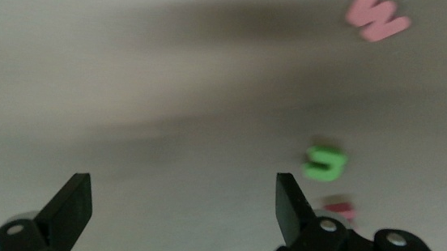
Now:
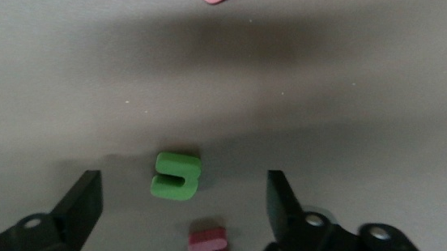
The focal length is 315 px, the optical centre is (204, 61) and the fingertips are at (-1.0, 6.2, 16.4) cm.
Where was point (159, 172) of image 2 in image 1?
[311, 160]
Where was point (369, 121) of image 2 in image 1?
out of view
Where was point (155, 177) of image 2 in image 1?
[307, 164]
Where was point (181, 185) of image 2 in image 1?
[327, 170]
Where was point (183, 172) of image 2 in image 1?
[330, 161]
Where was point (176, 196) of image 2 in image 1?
[321, 178]
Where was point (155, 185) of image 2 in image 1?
[306, 169]
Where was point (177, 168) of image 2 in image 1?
[326, 158]
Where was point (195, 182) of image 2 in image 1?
[339, 169]
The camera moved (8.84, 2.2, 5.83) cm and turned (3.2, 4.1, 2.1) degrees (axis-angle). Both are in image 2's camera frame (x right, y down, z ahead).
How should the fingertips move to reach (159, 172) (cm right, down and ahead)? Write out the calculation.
Match in image 1: (311, 160)
Lens distortion: small
Without the rotation = (311, 160) rotated by (-3.2, -4.1, -2.1) degrees = (292, 174)
Parallax in x = 292 - 159 = 133 px
Pixels from centre = 292 - 204 = 88 px
Depth = (focal length * move right - pixels from centre * move ahead) / parallax = (315 * 8.84 - 88 * 5.83) / 133 = (2784.6 - 513.04) / 133 = 2271.56 / 133 = 17.1 cm
Right of the camera = (x - centre x) * depth / focal length = (159 - 204) * 17.1 / 315 = -2.4 cm
Down from the camera = (y - centre y) * depth / focal length = (172 - 61) * 17.1 / 315 = 6.0 cm
Offset = (right, down, depth) - fingertips = (-2.4, 6.0, 17.1) - (-1.0, 6.2, 16.4) = (-1.4, -0.2, 0.7) cm
Between the fingers? maybe
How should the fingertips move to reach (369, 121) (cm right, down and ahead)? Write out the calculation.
Match in image 1: out of view, so can't triangulate
Estimated depth ~ 17.1 cm
Right of the camera = (x - centre x) * depth / focal length = (369 - 204) * 17.1 / 315 = 9.0 cm
Down from the camera = (y - centre y) * depth / focal length = (121 - 61) * 17.1 / 315 = 3.3 cm
Offset = (right, down, depth) - fingertips = (9.0, 3.3, 17.1) - (-1.0, 6.2, 16.4) = (10.0, -2.9, 0.7) cm
Between the fingers? no
